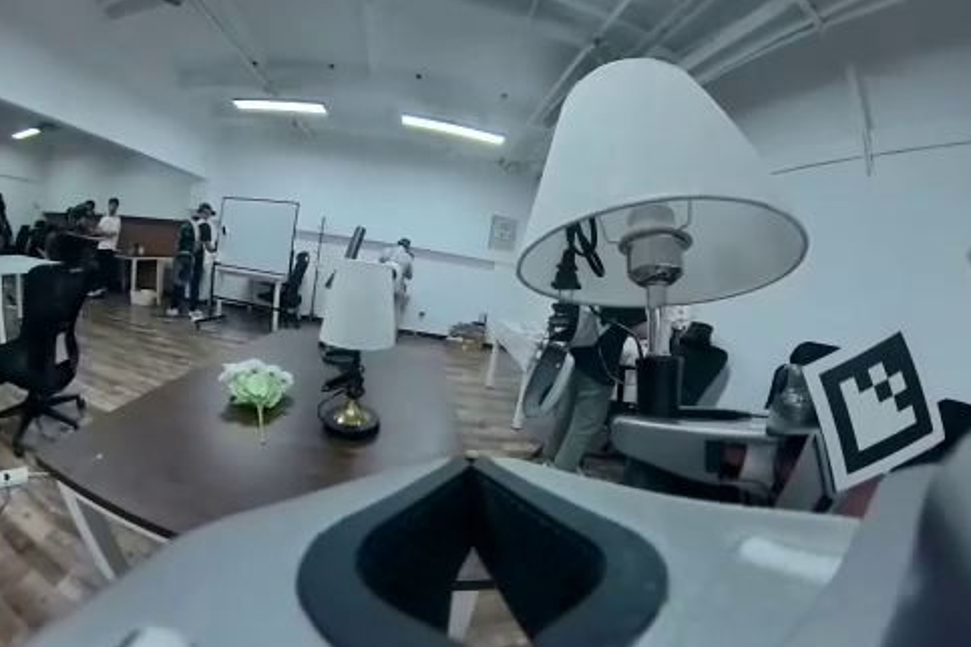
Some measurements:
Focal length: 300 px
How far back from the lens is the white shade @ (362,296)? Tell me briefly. The z-distance from the camera to the white shade @ (362,296) is 21.8 in.
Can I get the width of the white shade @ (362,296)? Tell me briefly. In reality, the white shade @ (362,296) is 5.2 in wide.
